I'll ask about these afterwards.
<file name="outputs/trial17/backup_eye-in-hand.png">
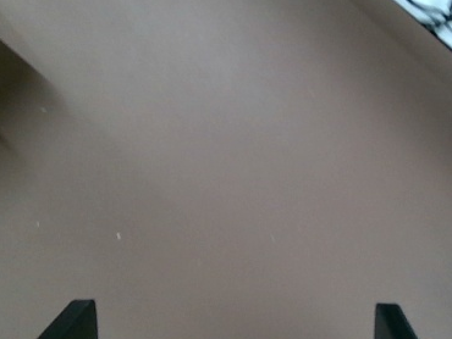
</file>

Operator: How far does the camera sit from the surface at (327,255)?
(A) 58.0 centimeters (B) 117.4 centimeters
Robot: A
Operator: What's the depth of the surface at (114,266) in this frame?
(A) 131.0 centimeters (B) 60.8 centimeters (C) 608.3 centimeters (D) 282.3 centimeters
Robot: B
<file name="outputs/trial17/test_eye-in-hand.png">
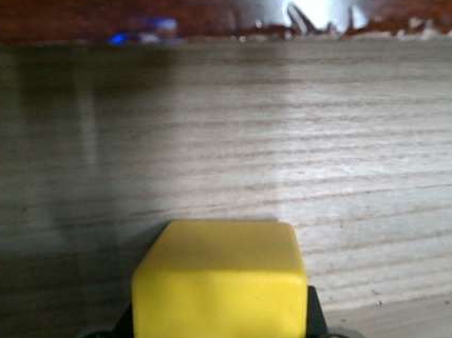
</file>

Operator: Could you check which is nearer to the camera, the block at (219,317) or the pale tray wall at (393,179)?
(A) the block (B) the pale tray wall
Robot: A
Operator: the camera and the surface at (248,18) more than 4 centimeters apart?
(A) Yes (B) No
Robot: A
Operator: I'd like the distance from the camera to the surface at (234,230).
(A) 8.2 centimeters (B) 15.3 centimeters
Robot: B
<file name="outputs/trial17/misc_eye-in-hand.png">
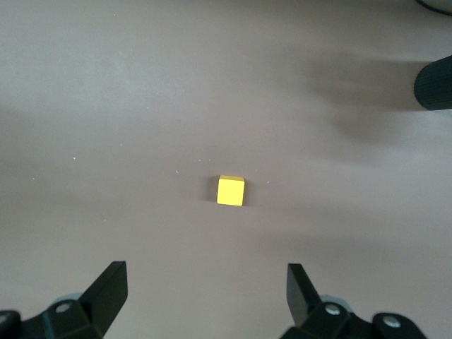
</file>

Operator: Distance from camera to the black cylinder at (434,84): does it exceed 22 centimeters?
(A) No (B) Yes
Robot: B
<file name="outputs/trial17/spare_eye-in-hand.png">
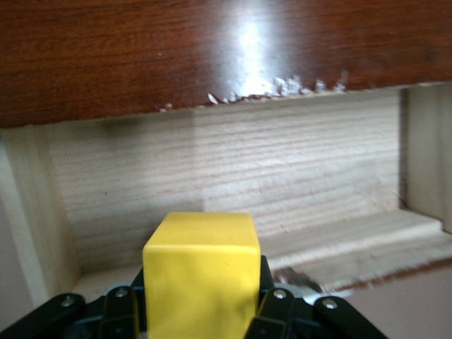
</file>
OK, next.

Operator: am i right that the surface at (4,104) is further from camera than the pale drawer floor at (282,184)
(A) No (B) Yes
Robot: A
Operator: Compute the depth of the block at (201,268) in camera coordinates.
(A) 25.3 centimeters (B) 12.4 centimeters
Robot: B
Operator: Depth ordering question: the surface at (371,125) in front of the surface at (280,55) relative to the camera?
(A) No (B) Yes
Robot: A
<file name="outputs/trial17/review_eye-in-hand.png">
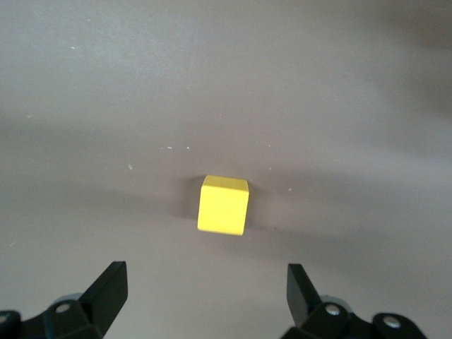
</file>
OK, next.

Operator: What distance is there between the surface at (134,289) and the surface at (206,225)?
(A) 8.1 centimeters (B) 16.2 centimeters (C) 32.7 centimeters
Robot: B
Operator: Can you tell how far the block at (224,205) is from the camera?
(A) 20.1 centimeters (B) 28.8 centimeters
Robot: B
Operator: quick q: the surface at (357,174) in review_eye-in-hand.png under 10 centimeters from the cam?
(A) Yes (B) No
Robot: B
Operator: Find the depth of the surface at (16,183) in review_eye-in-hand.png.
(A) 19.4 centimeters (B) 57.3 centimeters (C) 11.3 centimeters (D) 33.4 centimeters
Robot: D
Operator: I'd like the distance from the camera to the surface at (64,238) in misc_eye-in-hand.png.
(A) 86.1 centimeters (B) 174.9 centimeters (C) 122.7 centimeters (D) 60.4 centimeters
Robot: D
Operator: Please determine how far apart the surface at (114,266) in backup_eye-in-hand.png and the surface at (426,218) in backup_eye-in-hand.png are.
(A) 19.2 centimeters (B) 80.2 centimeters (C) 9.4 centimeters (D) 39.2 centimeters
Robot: D
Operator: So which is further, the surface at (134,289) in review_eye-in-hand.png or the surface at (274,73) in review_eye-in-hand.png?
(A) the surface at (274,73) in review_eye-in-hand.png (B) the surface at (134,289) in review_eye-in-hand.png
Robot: B
